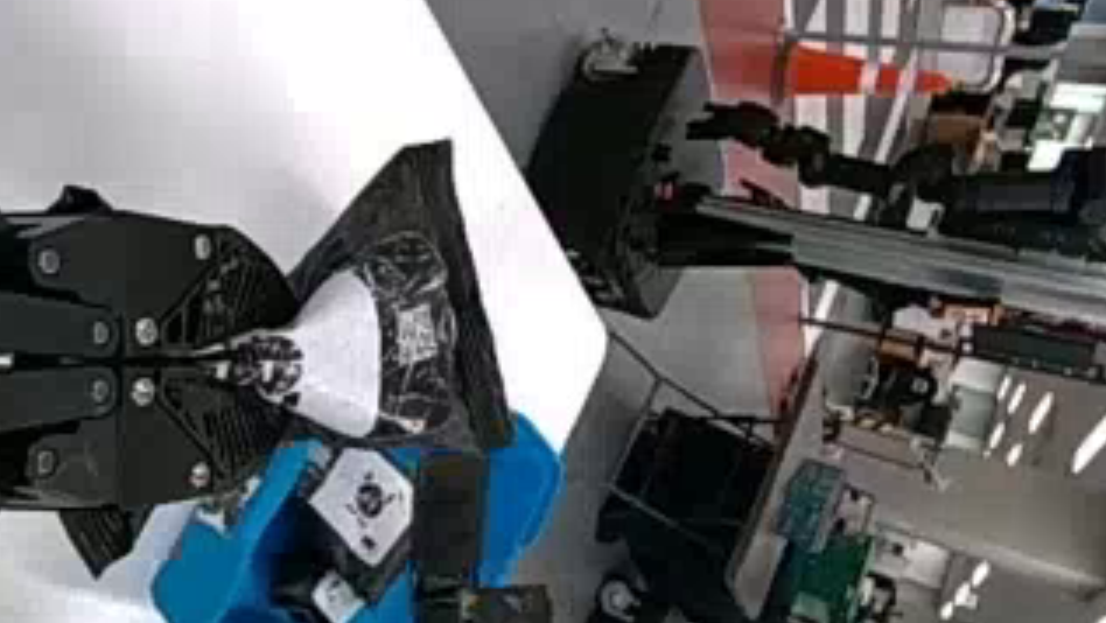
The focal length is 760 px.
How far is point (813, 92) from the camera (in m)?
3.724
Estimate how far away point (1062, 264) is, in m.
1.615
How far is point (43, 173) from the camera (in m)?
0.325
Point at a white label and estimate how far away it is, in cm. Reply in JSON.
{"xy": [365, 495], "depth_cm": 47.3}
